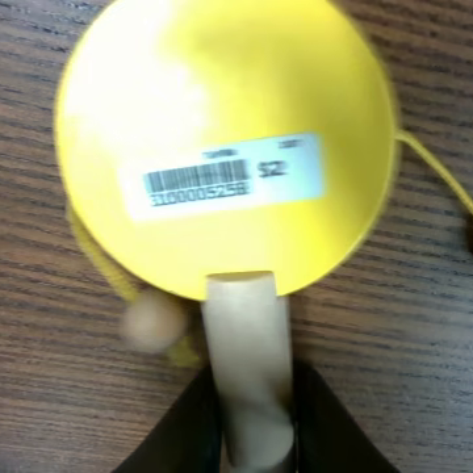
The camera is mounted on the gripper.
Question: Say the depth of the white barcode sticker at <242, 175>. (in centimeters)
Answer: 6.7cm.

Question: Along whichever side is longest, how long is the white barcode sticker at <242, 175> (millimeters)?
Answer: 32mm.

